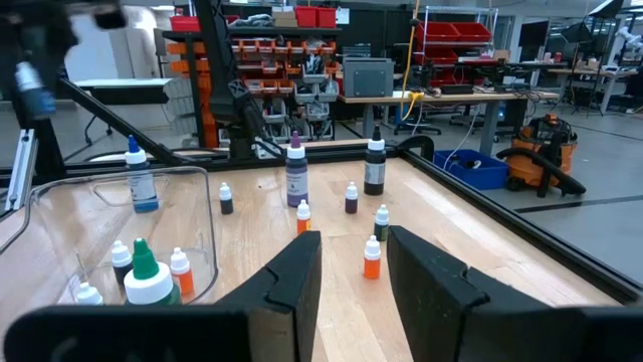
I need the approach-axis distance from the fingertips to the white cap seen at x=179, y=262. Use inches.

6.9 inches.

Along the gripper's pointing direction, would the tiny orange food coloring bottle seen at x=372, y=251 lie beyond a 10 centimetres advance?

Yes.

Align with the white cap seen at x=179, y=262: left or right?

Left.

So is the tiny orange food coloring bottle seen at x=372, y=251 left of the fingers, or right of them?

Right.

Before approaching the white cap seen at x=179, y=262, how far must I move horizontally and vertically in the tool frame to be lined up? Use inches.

Left by 6.0 inches and down by 5.1 inches.

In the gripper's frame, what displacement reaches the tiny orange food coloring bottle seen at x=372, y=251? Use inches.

Right by 1.7 inches, down by 5.4 inches and forward by 8.2 inches.

